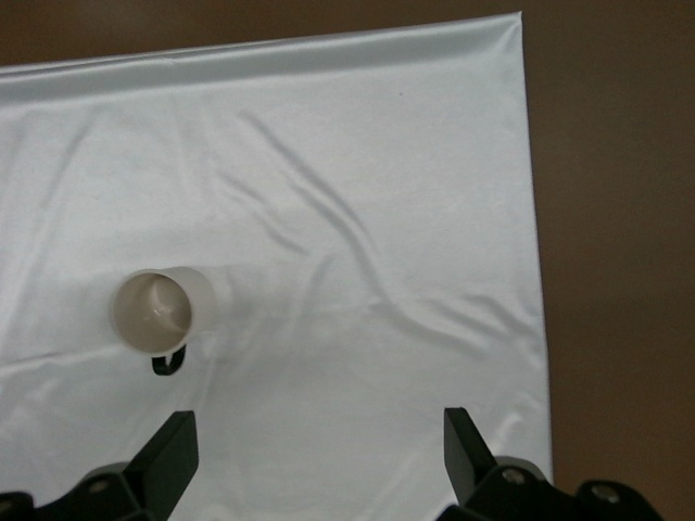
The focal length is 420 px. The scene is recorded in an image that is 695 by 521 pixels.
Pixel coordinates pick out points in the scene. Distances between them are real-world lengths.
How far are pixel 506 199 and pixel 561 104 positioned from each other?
131 mm

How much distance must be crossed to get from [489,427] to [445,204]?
289 mm

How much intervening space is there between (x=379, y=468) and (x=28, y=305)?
0.499 metres

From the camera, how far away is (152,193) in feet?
1.704

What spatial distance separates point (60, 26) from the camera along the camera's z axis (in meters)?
0.506

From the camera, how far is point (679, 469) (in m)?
0.536

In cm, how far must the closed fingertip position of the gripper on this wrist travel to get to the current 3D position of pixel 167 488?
5.9

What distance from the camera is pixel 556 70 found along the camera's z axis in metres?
0.500

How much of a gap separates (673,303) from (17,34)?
2.857ft

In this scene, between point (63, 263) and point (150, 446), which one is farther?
point (63, 263)

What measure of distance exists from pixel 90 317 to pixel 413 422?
43.5 cm

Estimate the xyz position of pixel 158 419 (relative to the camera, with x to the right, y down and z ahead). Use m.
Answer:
(-0.250, 0.205, 0.542)

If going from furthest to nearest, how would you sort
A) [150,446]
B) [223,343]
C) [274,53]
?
[223,343]
[274,53]
[150,446]

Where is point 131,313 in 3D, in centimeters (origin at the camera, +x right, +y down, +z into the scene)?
(-25.6, 6.0, 49.0)

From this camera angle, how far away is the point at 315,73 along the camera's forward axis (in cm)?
50.4

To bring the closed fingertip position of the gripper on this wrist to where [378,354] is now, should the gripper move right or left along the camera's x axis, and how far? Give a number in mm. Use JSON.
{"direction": "right", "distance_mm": 47}

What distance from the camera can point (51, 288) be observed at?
533mm

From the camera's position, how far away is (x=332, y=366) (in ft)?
1.750

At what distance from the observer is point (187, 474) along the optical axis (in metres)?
0.139

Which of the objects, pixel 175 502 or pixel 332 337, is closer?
pixel 175 502

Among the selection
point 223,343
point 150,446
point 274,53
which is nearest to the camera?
point 150,446

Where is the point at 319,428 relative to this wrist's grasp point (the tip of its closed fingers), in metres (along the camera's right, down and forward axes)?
(-0.028, 0.154, 0.376)

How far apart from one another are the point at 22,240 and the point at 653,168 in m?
0.791

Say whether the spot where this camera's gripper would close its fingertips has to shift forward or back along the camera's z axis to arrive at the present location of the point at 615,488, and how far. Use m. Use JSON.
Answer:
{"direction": "back", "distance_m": 0.068}

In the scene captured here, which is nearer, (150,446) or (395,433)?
(150,446)

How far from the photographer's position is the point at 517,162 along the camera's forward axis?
508mm

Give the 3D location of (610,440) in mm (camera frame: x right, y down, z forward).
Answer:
(335, 229, 535)
